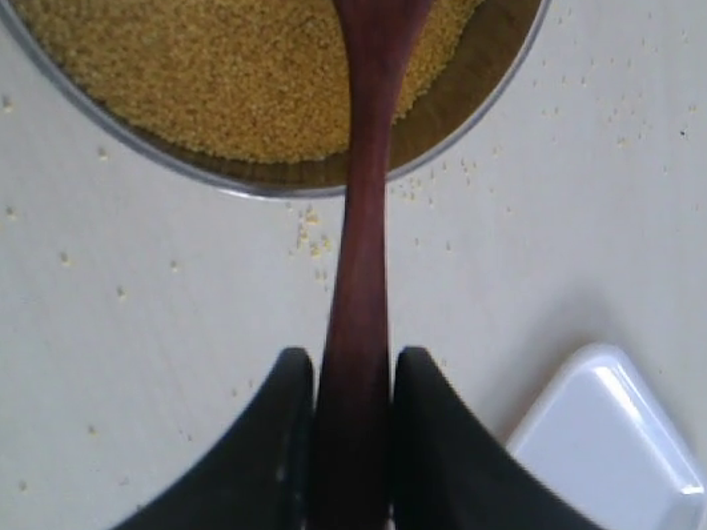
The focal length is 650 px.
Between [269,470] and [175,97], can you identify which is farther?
[175,97]

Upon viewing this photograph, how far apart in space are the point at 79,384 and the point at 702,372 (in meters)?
0.345

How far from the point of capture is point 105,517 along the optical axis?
0.213m

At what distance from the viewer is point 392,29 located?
117 mm

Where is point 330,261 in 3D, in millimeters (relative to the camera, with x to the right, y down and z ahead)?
(-8, -1, 232)

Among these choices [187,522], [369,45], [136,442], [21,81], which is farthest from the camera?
[136,442]

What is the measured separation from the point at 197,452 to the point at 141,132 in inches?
5.04

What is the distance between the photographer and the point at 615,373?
13.01 inches

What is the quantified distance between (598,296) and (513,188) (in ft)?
0.280

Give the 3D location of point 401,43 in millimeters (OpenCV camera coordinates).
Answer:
(9, -40, 116)

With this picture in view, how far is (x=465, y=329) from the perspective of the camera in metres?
0.277

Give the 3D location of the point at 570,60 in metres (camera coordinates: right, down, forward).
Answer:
(0.091, -0.085, 0.270)

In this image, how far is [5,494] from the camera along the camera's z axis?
0.638 ft

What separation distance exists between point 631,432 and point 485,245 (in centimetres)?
16.4

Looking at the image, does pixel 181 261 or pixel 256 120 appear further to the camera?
pixel 181 261

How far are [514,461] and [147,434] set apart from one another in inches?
6.19

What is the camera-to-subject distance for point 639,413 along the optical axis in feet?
1.171

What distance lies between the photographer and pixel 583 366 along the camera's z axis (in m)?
0.314

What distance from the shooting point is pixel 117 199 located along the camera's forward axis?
18.8 cm

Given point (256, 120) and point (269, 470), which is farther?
point (256, 120)

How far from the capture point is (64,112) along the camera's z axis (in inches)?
6.88

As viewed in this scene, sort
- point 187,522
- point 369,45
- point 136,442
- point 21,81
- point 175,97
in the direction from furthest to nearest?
point 136,442 → point 21,81 → point 175,97 → point 369,45 → point 187,522

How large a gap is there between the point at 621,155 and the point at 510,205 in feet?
0.232
